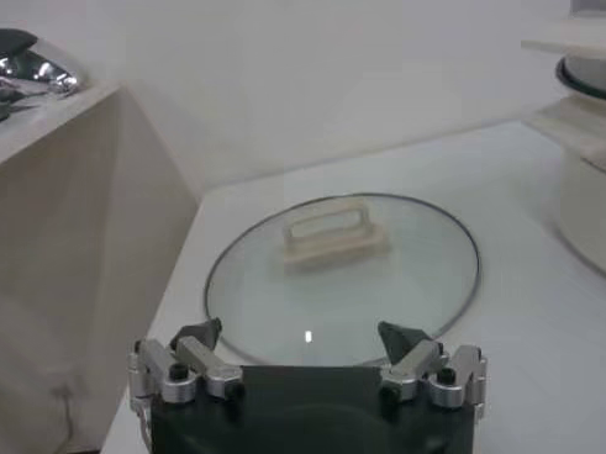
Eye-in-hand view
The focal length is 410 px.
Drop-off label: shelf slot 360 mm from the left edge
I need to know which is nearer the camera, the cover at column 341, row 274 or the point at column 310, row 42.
cover at column 341, row 274
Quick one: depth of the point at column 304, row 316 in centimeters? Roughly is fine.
38
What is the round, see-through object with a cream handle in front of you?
It is a glass pot lid.
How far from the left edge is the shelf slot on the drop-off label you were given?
360 mm
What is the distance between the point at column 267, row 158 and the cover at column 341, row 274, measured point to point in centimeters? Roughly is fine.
30
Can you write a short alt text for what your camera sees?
A robot gripper faces a clear glass lid lying on a white surface in a pale-walled corner.
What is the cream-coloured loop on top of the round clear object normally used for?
Gripping and lifting it
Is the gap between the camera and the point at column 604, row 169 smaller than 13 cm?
No.
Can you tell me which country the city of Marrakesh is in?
Morocco
